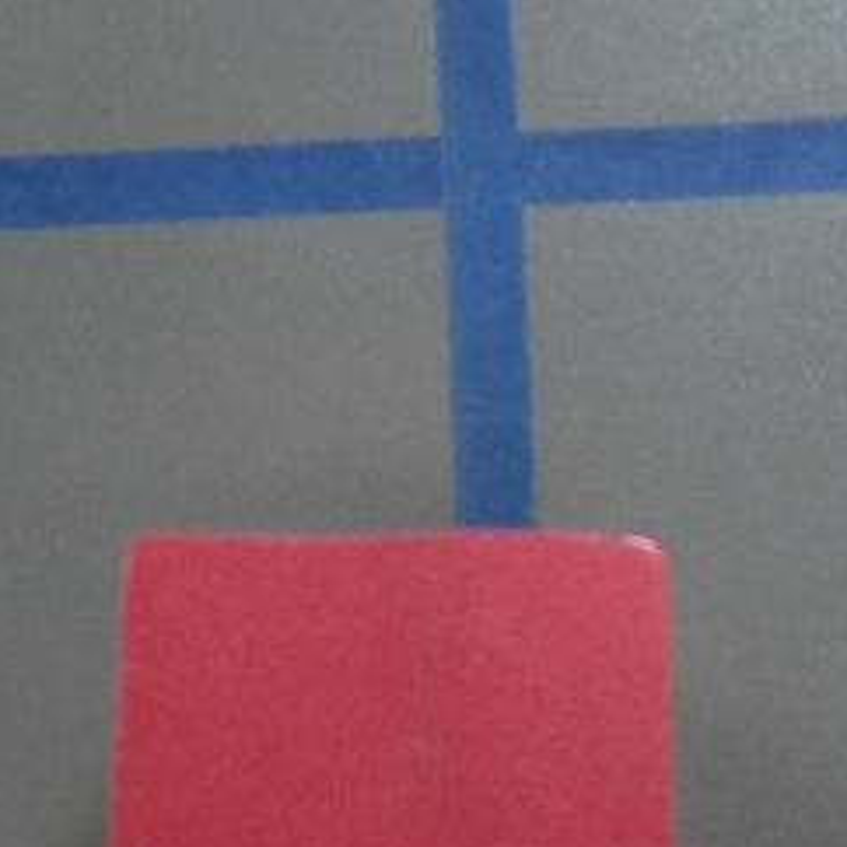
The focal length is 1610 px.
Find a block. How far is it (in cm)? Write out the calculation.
Location: (390, 827)
Edges: (113, 815), (673, 815)
Size in pixels = 673 − 113 = 560 px
True size ≈ 5.0 cm
Distance from the camera = focal length × true size ÷ size in pixels = 1610 × 5.0 ÷ 560 = 14.4 cm
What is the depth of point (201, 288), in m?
0.21
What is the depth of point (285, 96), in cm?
21.1
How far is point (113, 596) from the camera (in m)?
0.20
